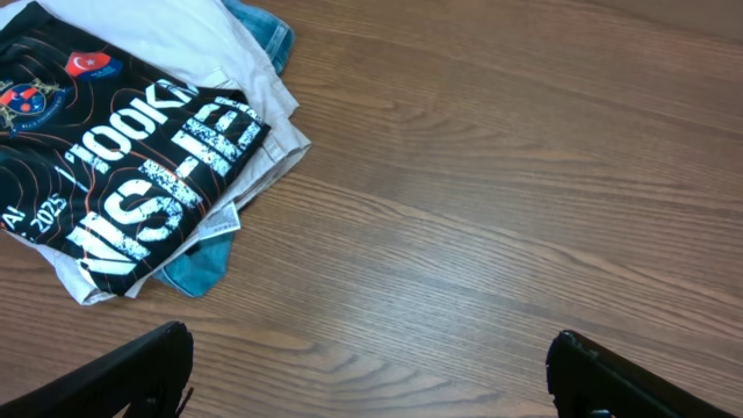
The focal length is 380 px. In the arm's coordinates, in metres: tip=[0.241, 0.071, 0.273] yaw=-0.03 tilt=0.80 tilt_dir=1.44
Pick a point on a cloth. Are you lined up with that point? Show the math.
Cloth: at (187, 38)
Going straight down, the gripper lands at: (342, 342)
Offset right in the picture ≈ -0.154 m
Offset up in the picture ≈ 0.264 m
Picture right, in the arm's axes = (cos(yaw), sin(yaw)) = (cos(-0.03), sin(-0.03)) = (1.000, -0.030)
Picture up, in the arm's axes = (-sin(yaw), cos(yaw)) = (0.030, 1.000)
Move = offset right · picture right + offset up · picture up = -0.154 · (1.000, -0.030) + 0.264 · (0.030, 1.000) = (-0.146, 0.269) m
Goal = tip + move = (0.241, 0.071) + (-0.146, 0.269) = (0.095, 0.340) m
Length of the move = √((-0.146)² + 0.269²) = 0.306 m
Lined up (within 0.02 m)? 0.306 ≥ 0.02, so no
